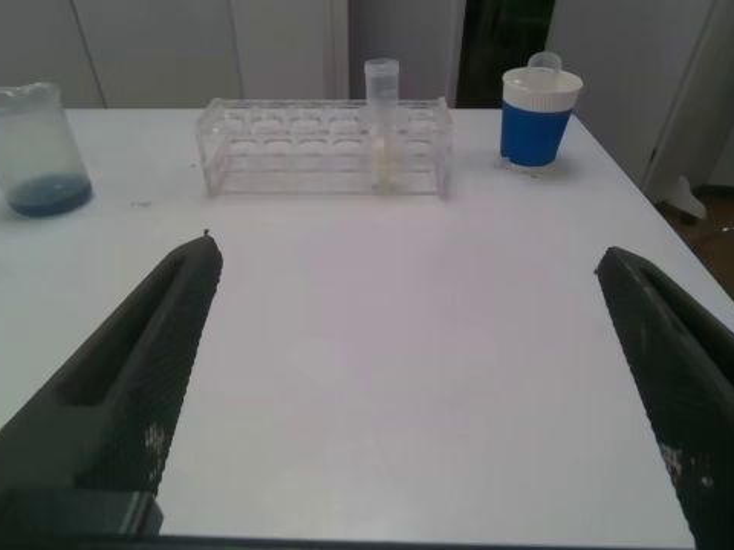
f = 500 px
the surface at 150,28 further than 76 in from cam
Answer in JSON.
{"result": false}

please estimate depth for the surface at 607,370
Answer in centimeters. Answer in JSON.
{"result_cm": 31.9}

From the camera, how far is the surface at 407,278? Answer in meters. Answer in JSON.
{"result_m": 0.393}

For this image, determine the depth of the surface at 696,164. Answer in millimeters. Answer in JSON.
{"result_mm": 1708}

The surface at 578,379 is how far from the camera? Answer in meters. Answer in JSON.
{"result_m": 0.314}

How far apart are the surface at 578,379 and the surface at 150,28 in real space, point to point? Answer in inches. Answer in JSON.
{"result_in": 55.0}

